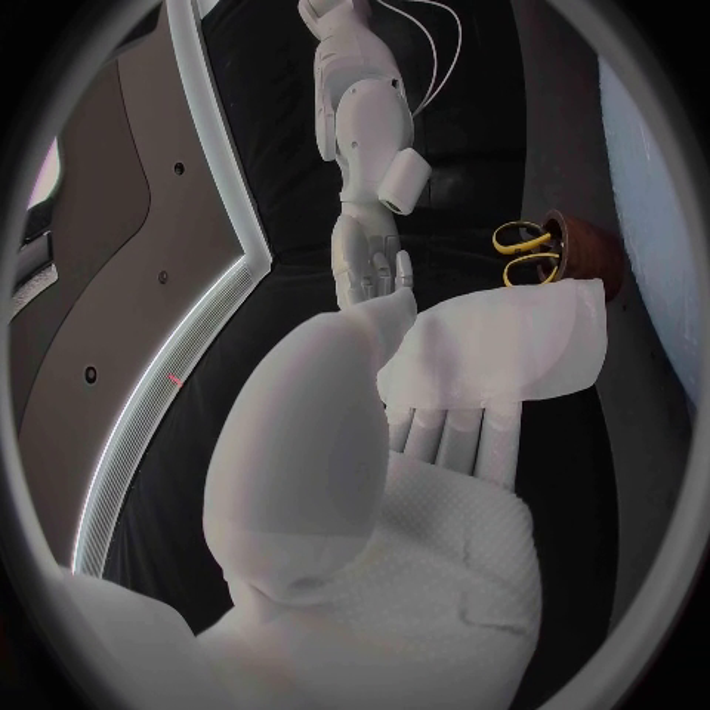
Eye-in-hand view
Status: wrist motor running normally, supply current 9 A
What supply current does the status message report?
The status message reports a supply current of 9 A.
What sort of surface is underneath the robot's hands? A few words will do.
A black, cloth-like surface
Tell me if the scissors at (518,252) is farther away than the spot at pixel (284,293). Return JSON.
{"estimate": false}
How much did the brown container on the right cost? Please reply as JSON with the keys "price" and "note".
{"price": null, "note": "The photo can't show what the container cost."}
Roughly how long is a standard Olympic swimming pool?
An Olympic swimming pool is 50 metres long.
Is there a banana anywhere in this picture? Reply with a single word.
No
